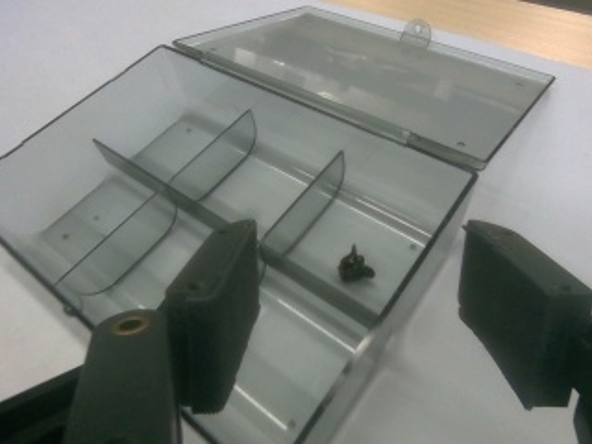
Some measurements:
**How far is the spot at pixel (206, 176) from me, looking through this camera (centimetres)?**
about 20.7 centimetres

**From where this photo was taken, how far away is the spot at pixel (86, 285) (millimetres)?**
about 181 millimetres

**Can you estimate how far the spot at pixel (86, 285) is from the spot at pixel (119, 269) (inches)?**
about 0.6 inches

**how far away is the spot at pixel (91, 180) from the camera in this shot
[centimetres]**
about 22.7 centimetres

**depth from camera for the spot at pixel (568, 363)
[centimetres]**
about 6.6 centimetres

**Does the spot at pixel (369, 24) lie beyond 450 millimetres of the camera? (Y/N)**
N

